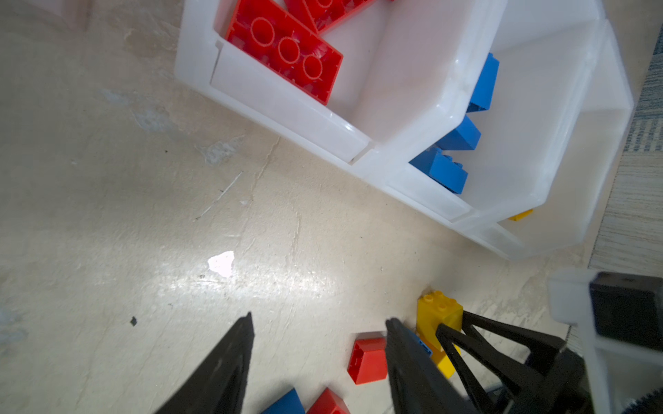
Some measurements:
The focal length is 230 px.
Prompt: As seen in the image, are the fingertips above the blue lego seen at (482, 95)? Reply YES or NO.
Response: NO

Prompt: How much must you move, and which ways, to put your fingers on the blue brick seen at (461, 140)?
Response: right by 12.6 cm / up by 4.1 cm / forward by 13.8 cm

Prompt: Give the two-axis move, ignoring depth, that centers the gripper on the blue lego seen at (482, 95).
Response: right by 14.2 cm / up by 7.4 cm

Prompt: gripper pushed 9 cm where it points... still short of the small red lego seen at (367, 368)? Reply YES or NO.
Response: NO

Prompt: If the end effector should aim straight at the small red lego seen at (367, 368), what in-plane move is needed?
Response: right by 4.8 cm / down by 14.2 cm

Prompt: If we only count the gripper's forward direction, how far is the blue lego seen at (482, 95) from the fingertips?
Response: 15.0 cm

